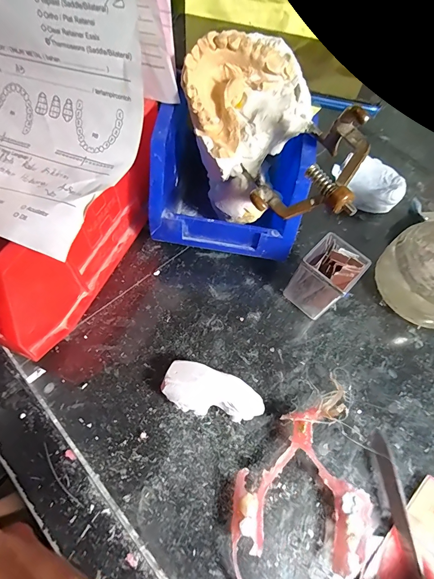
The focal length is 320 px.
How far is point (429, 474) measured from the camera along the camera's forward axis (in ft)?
0.64

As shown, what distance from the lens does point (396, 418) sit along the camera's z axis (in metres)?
0.21

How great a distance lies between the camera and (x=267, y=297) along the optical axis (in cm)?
24.6

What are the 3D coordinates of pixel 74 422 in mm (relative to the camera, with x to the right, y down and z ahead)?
(-88, 82, 197)

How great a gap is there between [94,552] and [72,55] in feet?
0.83

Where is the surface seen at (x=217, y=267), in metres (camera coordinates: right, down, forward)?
(0.000, -0.017, 0.256)

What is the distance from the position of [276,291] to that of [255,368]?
0.06m

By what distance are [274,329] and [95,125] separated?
0.17 meters

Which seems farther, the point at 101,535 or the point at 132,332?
the point at 132,332

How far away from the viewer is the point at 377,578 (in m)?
0.17

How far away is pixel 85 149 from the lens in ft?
0.57

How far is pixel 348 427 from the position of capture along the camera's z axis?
0.675ft

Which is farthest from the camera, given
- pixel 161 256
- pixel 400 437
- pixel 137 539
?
pixel 161 256

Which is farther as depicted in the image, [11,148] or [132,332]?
[132,332]

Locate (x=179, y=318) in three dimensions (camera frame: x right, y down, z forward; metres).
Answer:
(-0.027, 0.021, 0.232)

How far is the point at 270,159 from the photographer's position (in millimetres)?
212

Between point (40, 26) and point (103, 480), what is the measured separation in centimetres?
23.9

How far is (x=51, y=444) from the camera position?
0.626ft

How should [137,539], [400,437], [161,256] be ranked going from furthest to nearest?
1. [161,256]
2. [400,437]
3. [137,539]

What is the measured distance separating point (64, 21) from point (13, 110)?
65 mm

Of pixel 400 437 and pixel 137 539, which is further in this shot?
pixel 400 437

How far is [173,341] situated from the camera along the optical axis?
22.4 cm

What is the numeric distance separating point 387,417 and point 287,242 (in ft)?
0.44
